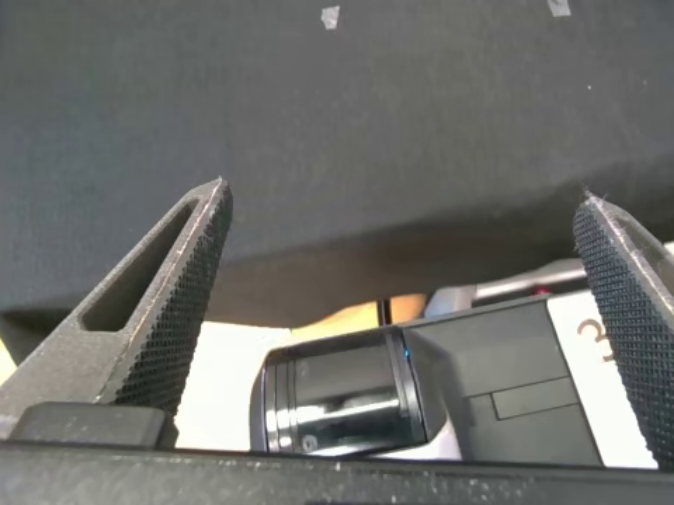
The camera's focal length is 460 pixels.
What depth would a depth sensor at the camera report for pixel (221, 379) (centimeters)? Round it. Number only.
43
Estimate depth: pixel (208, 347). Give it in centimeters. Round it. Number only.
44
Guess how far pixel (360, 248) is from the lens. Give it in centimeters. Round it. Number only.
39
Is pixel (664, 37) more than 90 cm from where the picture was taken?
Nope
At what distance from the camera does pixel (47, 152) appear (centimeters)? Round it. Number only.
45
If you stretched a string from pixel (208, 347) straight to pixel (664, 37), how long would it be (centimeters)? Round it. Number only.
55
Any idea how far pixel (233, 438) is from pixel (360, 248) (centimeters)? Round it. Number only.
21
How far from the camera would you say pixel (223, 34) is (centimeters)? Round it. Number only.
48
